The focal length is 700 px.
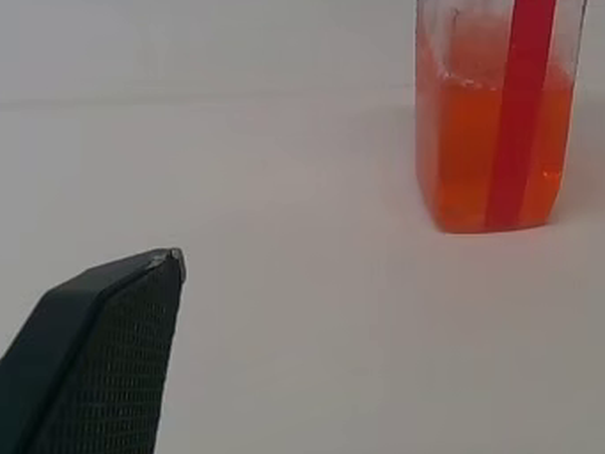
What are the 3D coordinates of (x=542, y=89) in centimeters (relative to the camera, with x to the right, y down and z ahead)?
(7.1, -4.1, 20.1)

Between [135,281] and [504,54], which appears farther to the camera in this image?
[504,54]

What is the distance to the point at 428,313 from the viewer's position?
19.8 cm

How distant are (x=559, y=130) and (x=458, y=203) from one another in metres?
0.038

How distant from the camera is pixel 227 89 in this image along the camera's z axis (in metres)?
0.322

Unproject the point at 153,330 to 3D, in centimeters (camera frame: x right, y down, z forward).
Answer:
(-1.9, 1.3, 9.2)

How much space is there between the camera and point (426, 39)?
8.21 inches

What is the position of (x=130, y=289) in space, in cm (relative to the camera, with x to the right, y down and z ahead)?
(-2.0, 0.7, 8.5)

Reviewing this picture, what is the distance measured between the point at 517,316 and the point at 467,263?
2.7 cm

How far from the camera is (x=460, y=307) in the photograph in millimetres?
198

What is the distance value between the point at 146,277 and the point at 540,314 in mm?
135

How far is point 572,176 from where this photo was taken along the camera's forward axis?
244 millimetres

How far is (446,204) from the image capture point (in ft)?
0.726

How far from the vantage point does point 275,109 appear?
304mm

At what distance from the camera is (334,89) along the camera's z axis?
0.313 m

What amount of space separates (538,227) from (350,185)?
6.8 centimetres

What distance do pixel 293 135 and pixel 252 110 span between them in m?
0.029

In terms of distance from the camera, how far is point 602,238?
216mm
